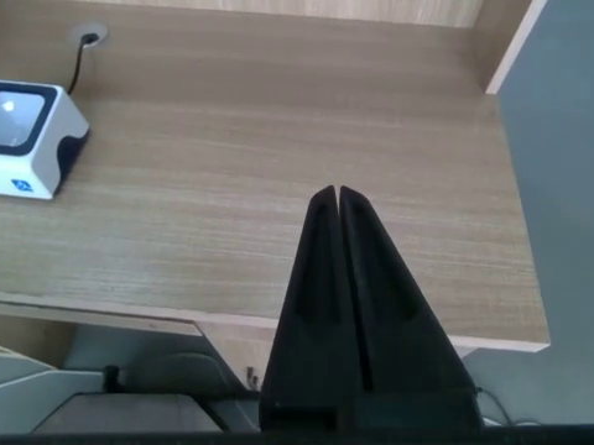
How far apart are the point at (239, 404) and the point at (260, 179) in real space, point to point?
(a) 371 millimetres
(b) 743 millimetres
b
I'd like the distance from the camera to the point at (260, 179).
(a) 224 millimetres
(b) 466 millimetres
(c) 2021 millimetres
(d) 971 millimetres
b
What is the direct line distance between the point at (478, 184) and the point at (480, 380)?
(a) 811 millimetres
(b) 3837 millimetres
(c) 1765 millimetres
a
